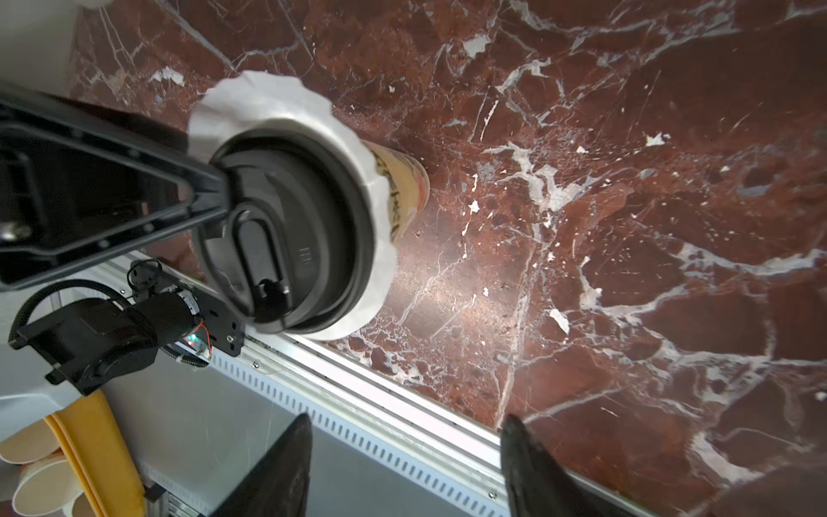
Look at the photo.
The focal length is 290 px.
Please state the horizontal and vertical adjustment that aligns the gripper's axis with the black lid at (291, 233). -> It's 4.7 cm left and 4.4 cm up.
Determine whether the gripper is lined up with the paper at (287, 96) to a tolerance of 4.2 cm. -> No.
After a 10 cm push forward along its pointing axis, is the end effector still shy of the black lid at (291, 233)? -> No.
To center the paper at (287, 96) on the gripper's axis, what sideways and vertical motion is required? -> It's 4.7 cm left and 9.1 cm up.
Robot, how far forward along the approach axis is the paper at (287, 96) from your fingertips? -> 6.5 cm or so.
